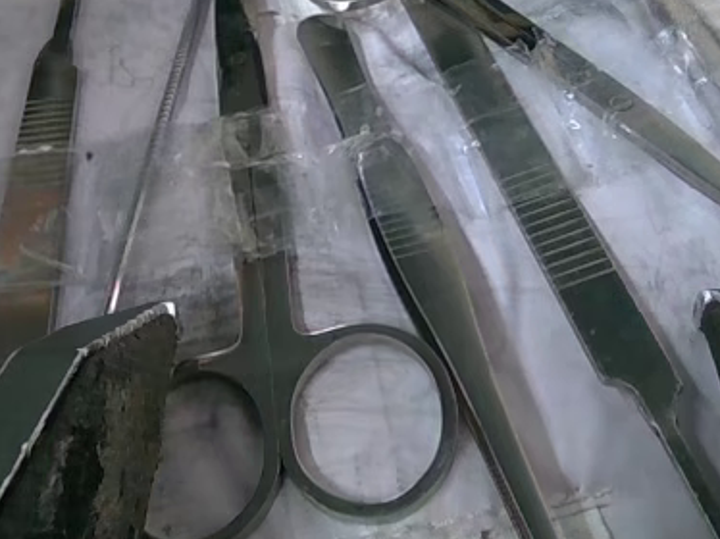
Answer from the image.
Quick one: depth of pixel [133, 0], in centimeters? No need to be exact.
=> Around 16 centimeters
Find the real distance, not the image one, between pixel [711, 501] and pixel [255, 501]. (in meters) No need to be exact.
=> Around 0.06 meters
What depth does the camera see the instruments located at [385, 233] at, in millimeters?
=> Around 116 millimeters
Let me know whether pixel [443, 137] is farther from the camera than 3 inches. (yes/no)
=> Yes
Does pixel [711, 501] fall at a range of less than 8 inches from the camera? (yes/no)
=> Yes
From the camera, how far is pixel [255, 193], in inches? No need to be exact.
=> Around 5 inches
